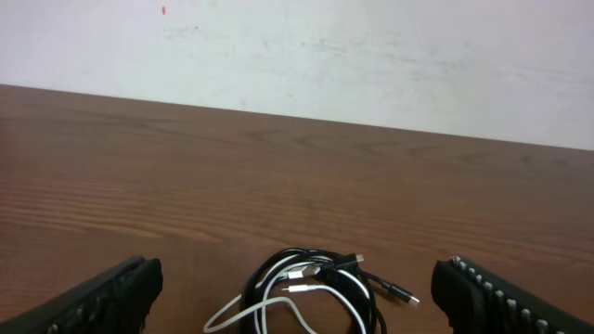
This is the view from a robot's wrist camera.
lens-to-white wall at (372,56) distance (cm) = 54.2
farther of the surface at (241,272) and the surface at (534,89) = surface at (534,89)
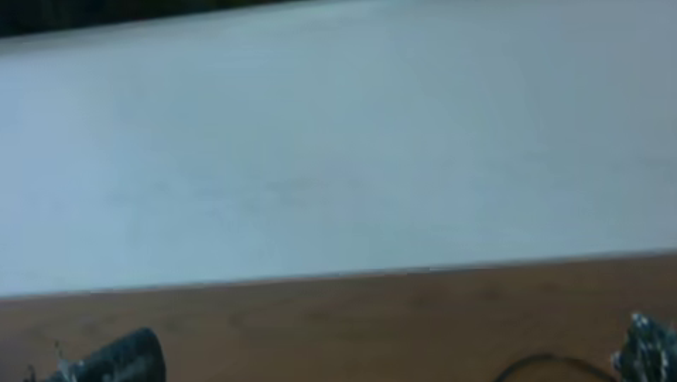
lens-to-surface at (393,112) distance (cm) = 58.3
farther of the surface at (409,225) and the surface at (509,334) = surface at (409,225)
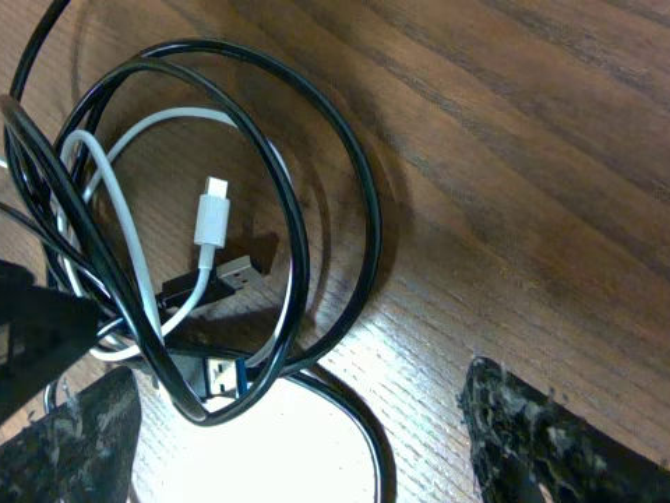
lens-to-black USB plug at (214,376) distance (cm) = 15.0
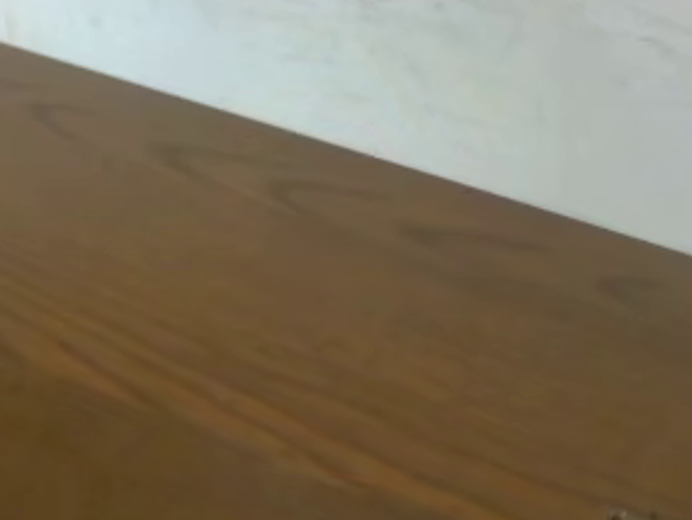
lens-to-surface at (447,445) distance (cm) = 35.9
